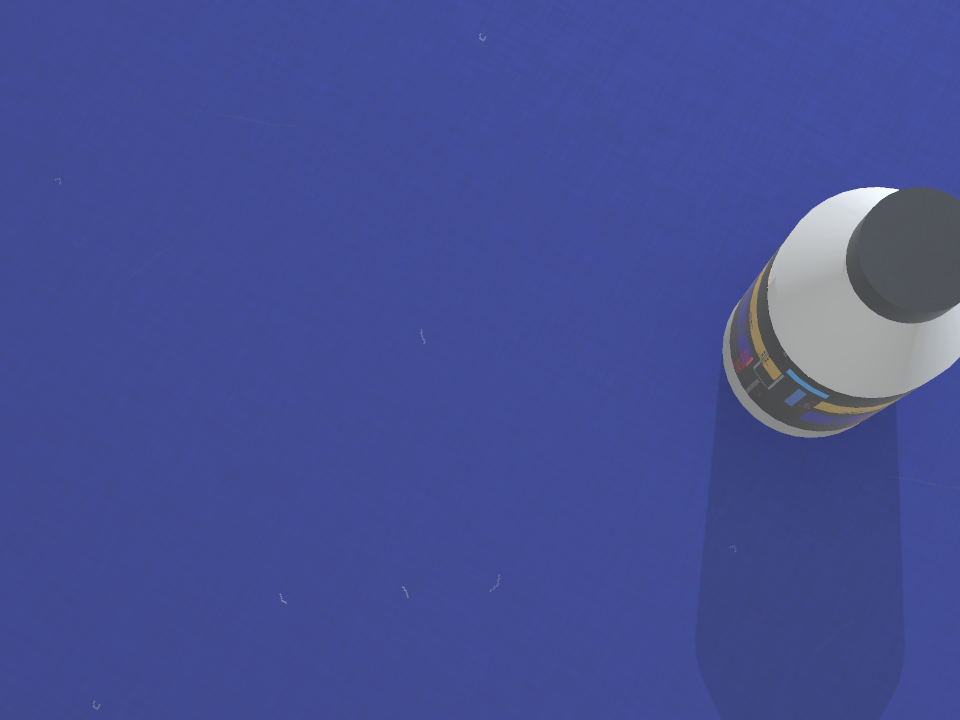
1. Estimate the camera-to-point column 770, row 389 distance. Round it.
Depth: 19 inches.
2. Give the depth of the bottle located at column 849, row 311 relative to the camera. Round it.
Maybe 16 inches.
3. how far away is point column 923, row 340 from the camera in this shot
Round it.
Around 16 inches.
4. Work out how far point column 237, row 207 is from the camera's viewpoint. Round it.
Roughly 21 inches.
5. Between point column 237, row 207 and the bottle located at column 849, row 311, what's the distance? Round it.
The distance is about 8 inches.
